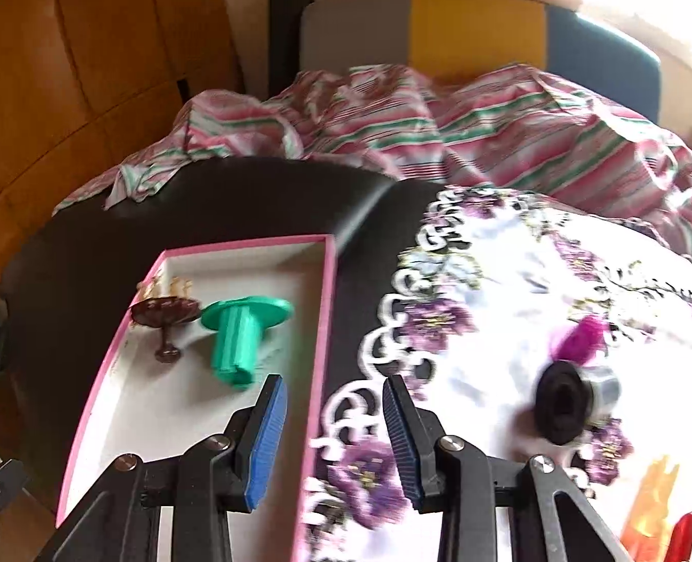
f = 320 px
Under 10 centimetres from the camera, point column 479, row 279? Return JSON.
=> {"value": false}
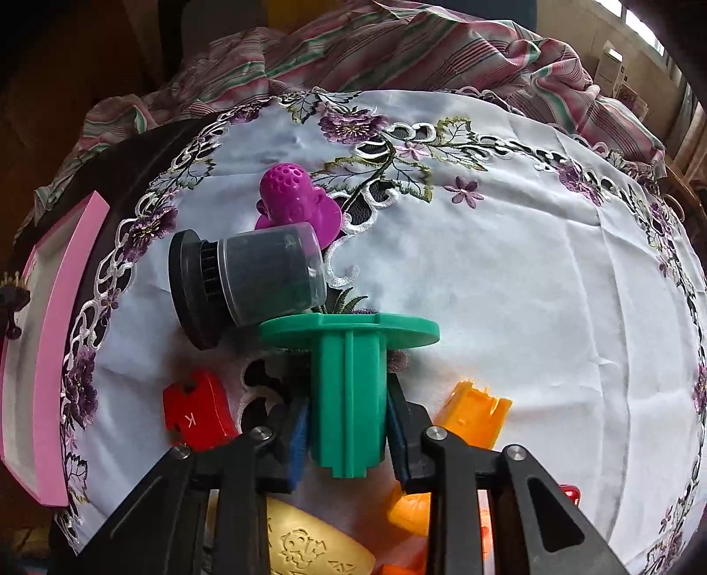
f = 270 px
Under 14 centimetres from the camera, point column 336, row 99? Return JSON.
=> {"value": false}
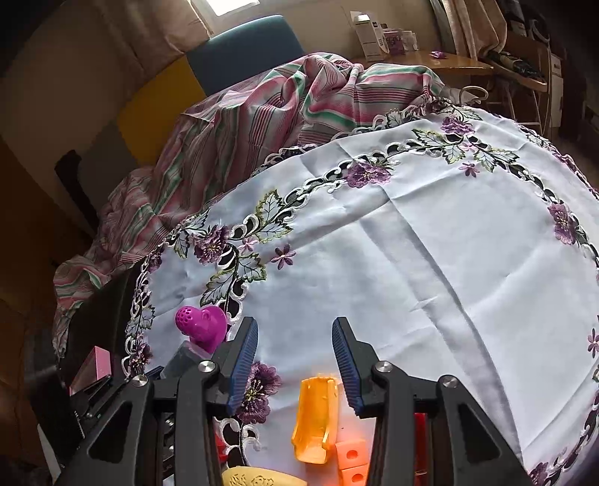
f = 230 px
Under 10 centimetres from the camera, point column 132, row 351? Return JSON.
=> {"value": false}
